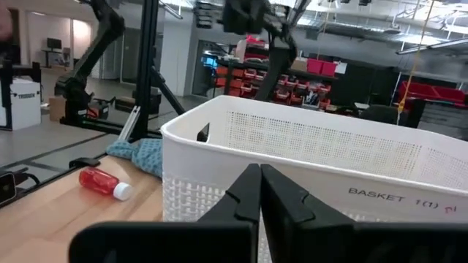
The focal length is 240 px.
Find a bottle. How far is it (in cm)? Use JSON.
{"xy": [98, 181], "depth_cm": 43.4}
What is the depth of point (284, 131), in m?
0.40
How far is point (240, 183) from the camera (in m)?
0.08
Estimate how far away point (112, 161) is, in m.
0.57
